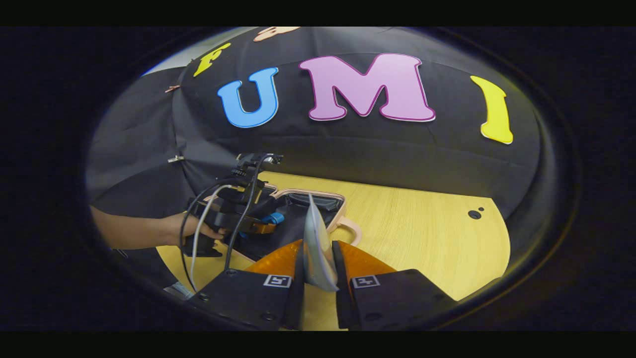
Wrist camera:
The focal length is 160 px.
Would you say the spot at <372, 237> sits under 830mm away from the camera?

Yep.

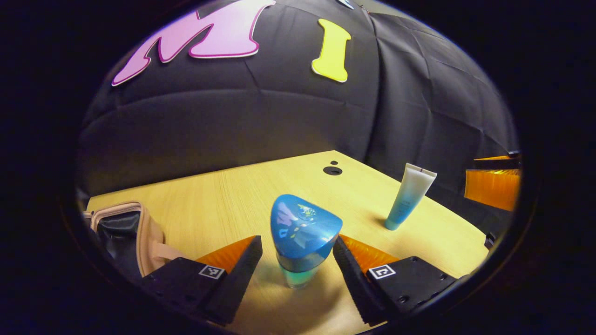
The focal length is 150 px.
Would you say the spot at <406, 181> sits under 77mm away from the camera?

Nope.

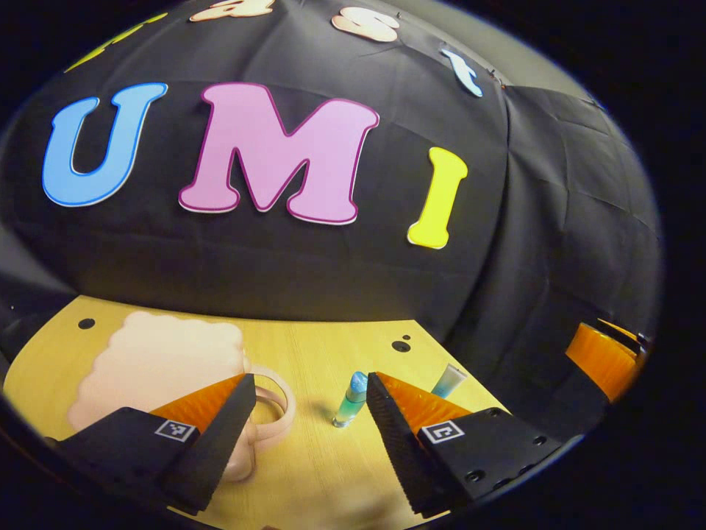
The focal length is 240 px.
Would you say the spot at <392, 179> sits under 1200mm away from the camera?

Yep.

